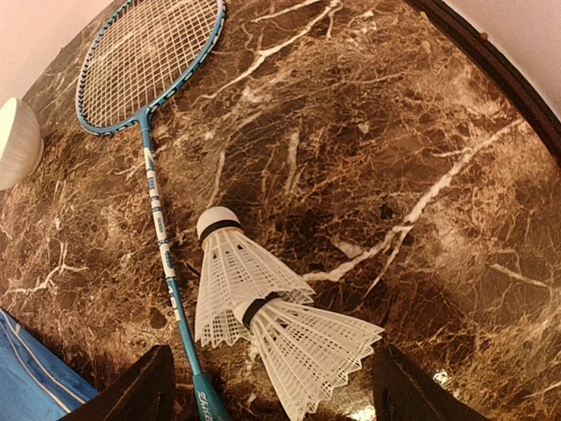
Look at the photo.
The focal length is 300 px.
Is the small white bowl seen at column 20, row 132 on the right-hand or left-hand side of the shuttlecock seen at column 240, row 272 in this picture?
A. left B. right
Answer:
A. left
in the frame, does the small white bowl seen at column 20, row 132 sit left or right of the blue handle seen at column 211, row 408?
A. right B. left
Answer:
B. left
If the robot picked up the shuttlecock and set it down at the small white bowl seen at column 20, row 132, would the object move farther from the camera or closer to the camera?
A. closer B. farther
Answer:
B. farther
To get to the shuttlecock, does the small white bowl seen at column 20, row 132 need to travel up or down in the frame?
A. up B. down
Answer:
B. down
